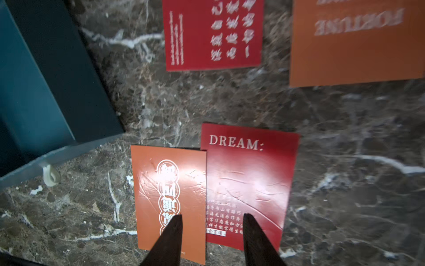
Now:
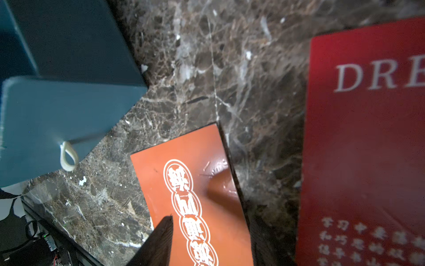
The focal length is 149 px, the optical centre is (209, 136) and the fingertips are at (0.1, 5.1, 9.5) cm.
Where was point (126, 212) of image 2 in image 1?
[90, 211]
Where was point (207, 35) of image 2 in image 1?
[160, 108]
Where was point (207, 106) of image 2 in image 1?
[159, 143]
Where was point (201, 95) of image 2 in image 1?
[156, 136]
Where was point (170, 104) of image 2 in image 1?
[136, 138]
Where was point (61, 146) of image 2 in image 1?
[44, 168]
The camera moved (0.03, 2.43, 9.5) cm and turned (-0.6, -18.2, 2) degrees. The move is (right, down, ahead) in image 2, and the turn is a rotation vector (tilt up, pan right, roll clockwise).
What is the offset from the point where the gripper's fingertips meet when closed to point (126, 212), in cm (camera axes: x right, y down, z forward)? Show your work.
In image 1: (90, 211)
Lens distortion: small
Corrected for the turn = (90, 211) rotated by (0.6, 18.2, -2) degrees = (156, 200)
Shift in x = 156 - 126 = 30 px
Pixels from centre = 156 - 209 = -53 px
Depth = (focal length · move right - pixels from centre · move ahead) / shift = (149 · 0.03 - (-53) · 9.5) / 30 = (4.47 - (-503.5)) / 30 = 507.97 / 30 = 16.9 cm
Right of the camera ≈ -9.5 cm
Down from the camera ≈ 8.0 cm
Offset = (right, down, depth) - fingertips = (-9.5, 8.0, 16.9) - (0.1, 5.1, 9.5) = (-9.6, 2.9, 7.4) cm
Between the fingers? no
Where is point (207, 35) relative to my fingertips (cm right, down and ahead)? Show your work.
In image 1: (160, 108)
Lens distortion: small
Corrected for the turn = (160, 108) rotated by (0.6, 18.2, -2) degrees = (208, 109)
Shift in y = 109 - 35 = 74 px
Pixels from centre = 109 - 136 = -27 px
Depth = (focal length · move down - pixels from centre · move ahead) / shift = (149 · 2.43 - (-27) · 9.5) / 74 = (362.07 - (-256.5)) / 74 = 618.57 / 74 = 8.4 cm
Right of the camera ≈ -0.1 cm
Down from the camera ≈ -5.3 cm
Offset = (right, down, depth) - fingertips = (-0.1, -5.3, 8.4) - (0.1, 5.1, 9.5) = (-0.2, -10.4, -1.1) cm
Between the fingers? no
